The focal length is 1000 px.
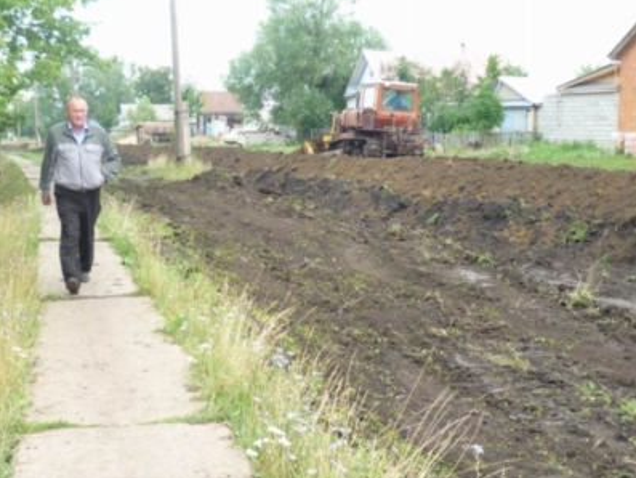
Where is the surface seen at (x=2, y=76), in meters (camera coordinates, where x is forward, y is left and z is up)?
(13.29, 4.29, 2.21)

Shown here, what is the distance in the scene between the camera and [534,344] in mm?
8968

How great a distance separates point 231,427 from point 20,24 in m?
15.8

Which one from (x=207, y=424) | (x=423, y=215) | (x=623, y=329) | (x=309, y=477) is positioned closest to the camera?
(x=309, y=477)

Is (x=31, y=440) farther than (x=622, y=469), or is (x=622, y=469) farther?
(x=622, y=469)

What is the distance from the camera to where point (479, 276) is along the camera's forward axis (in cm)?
1327

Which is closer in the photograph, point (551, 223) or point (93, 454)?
point (93, 454)

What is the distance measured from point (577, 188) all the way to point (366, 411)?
488 inches

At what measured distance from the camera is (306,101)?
59860 mm

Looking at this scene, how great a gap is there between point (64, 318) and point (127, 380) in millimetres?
2056

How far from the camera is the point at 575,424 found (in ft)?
22.0

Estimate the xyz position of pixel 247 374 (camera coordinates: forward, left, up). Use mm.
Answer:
(5660, 400, -767)

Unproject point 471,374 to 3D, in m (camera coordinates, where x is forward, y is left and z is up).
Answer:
(7.75, -1.18, -1.04)

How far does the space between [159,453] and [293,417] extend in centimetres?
70

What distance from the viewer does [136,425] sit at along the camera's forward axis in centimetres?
510

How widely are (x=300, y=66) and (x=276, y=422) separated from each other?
56.4m

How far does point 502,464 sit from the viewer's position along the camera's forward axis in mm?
5750

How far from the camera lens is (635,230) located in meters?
15.0

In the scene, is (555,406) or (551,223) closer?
(555,406)

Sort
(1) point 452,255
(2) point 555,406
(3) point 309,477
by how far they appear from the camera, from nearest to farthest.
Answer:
(3) point 309,477
(2) point 555,406
(1) point 452,255

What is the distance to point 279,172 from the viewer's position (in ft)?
100.0

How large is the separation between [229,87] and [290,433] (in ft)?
195

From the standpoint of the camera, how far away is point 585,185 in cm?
1795
